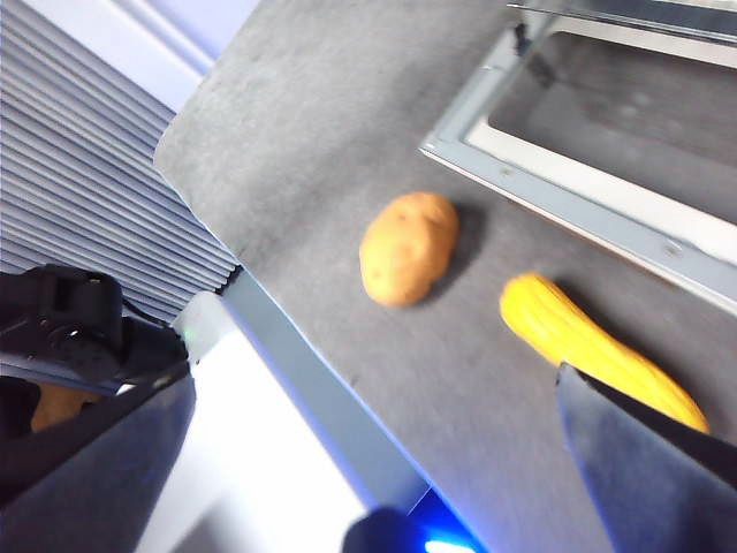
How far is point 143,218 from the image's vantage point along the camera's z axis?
1.526 m

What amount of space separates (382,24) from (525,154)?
0.962 ft

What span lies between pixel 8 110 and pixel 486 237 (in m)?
1.269

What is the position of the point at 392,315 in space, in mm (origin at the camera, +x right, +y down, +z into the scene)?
(11, 32, 416)

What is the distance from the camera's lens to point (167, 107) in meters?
1.390

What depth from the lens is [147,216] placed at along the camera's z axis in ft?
5.016

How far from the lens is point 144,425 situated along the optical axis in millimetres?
104

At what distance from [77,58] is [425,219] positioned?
3.969 feet

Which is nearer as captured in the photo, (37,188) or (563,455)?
(563,455)

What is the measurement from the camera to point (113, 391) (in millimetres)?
588

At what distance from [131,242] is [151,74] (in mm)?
494

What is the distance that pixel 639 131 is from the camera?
1.179 feet

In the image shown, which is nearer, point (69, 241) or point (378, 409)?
point (378, 409)

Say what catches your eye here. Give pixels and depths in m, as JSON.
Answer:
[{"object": "potato", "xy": [409, 247], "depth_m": 0.369}]

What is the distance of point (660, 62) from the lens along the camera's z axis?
370 millimetres

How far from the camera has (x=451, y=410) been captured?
1.173ft

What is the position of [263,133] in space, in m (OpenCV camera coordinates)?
(-0.137, -0.169, 0.620)

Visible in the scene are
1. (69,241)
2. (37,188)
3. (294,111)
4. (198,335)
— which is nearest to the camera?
(198,335)
